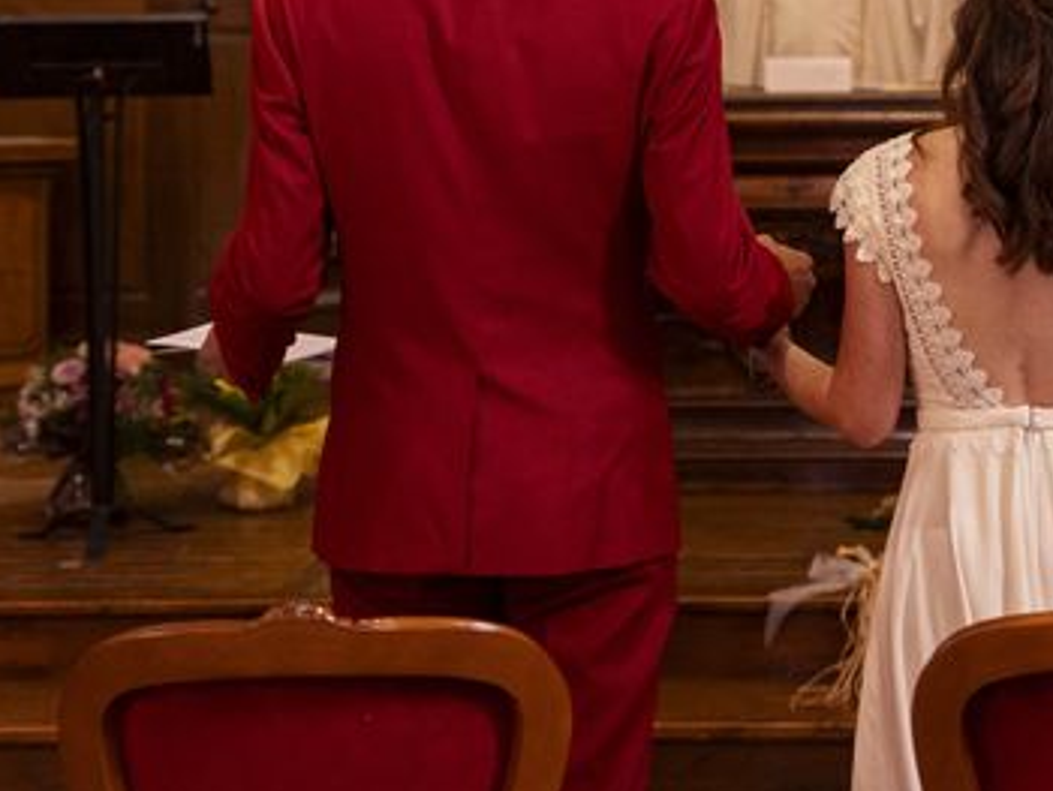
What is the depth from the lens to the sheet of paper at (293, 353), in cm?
367.0
